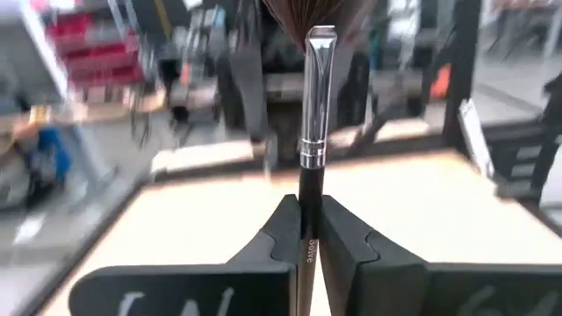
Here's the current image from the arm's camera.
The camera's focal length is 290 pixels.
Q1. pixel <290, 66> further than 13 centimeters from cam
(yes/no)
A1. yes

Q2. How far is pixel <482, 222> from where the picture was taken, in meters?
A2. Estimated at 0.433 meters.

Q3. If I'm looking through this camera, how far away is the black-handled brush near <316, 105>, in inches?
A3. Roughly 3.2 inches from the viewpoint.

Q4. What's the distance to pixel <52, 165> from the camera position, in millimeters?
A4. 2818 millimeters, roughly.

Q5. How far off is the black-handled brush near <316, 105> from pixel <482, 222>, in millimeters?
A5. approx 473 millimeters

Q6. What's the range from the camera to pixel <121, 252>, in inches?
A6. About 19.6 inches.

